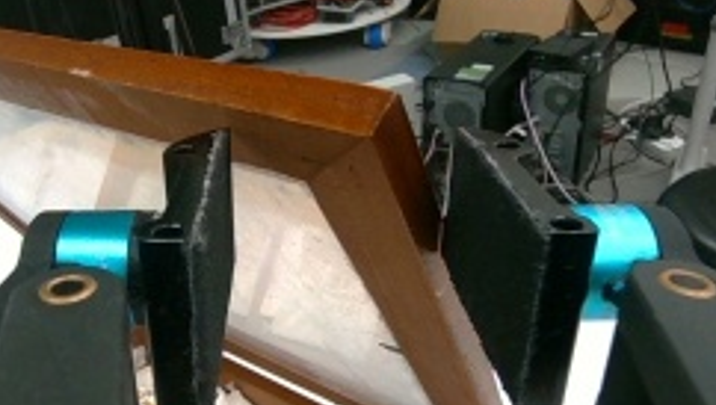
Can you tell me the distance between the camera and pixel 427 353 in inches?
6.53

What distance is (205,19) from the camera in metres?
2.523

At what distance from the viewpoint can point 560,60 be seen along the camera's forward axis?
5.477 feet

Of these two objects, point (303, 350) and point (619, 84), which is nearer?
point (303, 350)

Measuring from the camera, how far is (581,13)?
2240mm

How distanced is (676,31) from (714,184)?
6.492 feet

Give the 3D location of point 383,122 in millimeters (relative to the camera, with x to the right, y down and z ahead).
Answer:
(4, -12, 100)

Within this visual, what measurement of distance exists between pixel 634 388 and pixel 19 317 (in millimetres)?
70

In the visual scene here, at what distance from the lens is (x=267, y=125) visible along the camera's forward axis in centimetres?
11.1

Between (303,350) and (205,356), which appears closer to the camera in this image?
(205,356)

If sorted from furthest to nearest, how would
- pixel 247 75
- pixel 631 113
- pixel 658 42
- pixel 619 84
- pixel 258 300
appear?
1. pixel 658 42
2. pixel 619 84
3. pixel 631 113
4. pixel 258 300
5. pixel 247 75

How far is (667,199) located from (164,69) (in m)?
0.894

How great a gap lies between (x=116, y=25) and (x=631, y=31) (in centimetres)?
197.6

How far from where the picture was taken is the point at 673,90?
7.555 feet

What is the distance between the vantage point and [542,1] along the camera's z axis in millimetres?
2281

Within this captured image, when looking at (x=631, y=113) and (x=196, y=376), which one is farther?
(x=631, y=113)

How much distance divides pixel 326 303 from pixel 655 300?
112mm

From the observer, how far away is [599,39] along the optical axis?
70.01 inches

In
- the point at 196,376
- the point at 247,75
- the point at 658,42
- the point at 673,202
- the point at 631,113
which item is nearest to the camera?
the point at 196,376

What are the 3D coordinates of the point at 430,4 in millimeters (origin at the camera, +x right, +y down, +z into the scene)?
(329, -928, 3092)

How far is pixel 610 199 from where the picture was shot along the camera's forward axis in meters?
1.747

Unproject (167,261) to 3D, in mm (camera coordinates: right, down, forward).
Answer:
(-24, 7, 77)

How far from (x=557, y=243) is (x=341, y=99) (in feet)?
0.136
